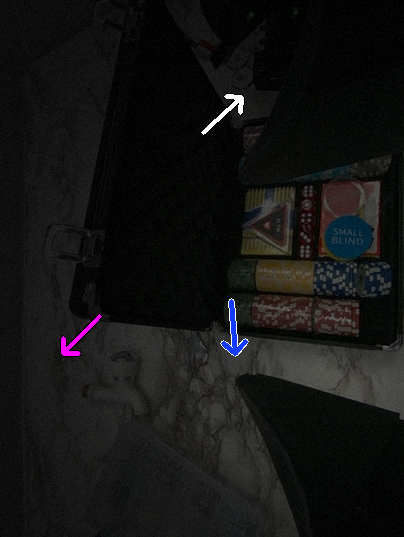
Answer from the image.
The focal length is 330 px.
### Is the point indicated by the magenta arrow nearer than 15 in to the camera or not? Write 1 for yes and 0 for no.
0

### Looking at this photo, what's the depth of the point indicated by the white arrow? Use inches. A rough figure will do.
About 20 in

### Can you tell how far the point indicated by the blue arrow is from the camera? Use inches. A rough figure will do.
About 17 in

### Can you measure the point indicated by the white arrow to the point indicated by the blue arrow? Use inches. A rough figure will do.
About 15 in

